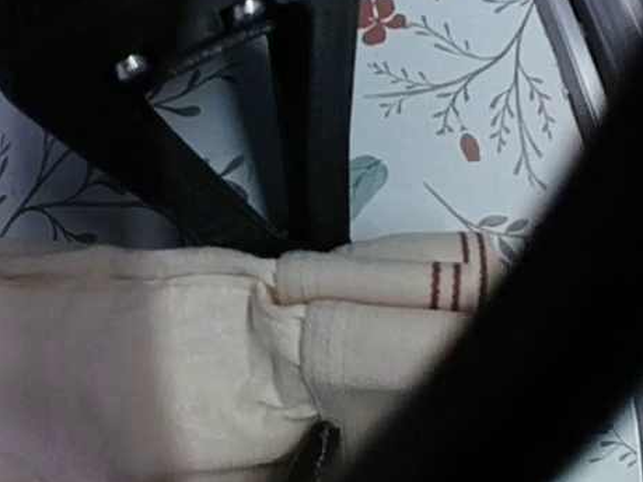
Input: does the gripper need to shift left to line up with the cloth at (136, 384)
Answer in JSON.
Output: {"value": true}
